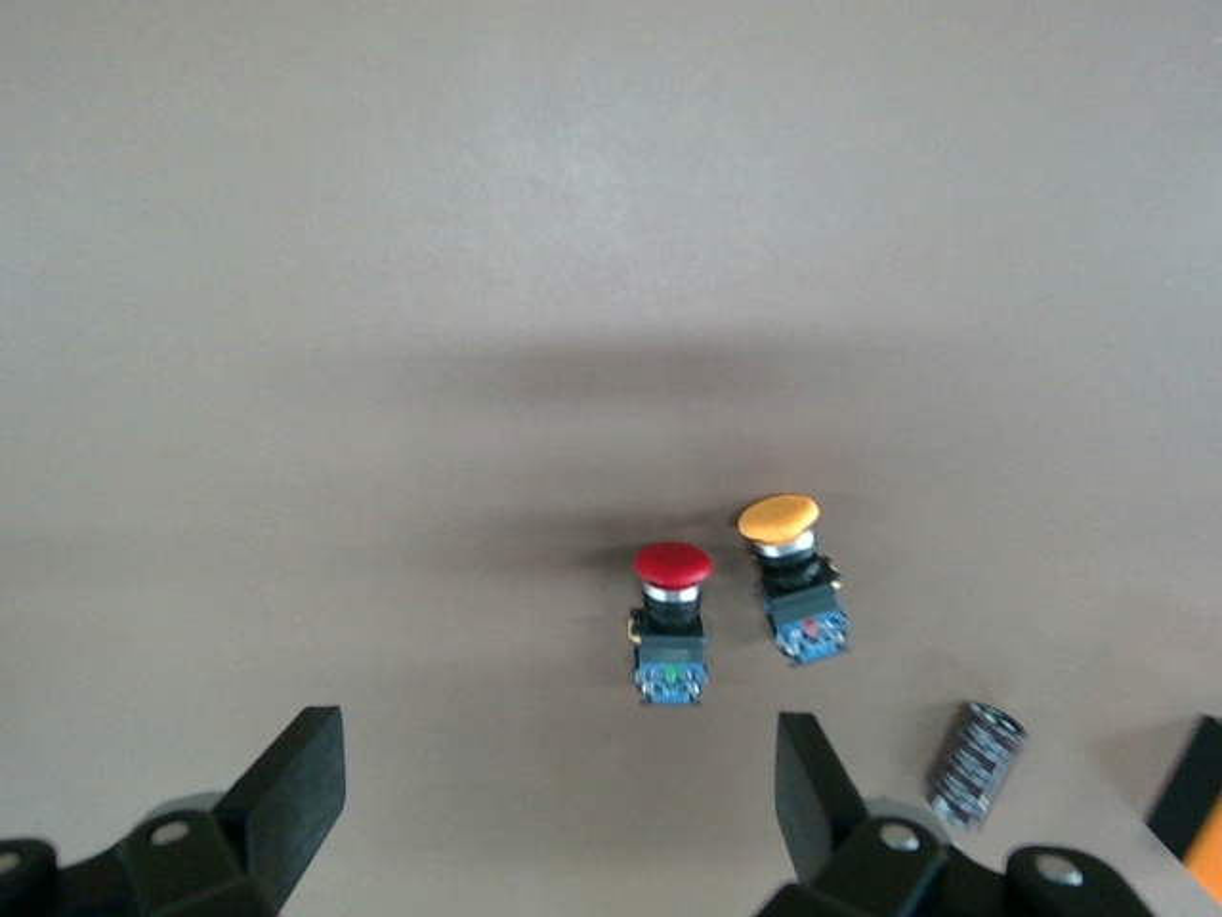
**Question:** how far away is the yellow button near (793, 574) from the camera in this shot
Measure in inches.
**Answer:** about 14in

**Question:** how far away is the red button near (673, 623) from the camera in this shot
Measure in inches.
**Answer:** about 14in

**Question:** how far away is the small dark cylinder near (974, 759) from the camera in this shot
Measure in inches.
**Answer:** about 15in

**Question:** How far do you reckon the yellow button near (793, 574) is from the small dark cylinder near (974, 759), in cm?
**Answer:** about 15cm

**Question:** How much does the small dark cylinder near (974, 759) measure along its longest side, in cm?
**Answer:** about 7cm

